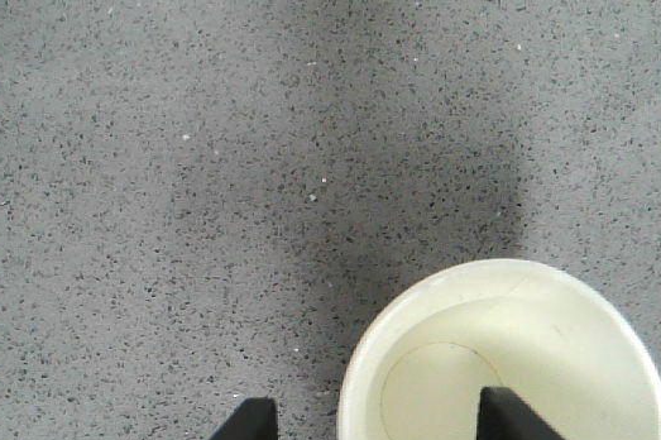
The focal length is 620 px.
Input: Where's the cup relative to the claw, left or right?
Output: right
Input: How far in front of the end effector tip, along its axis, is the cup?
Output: about 9 centimeters
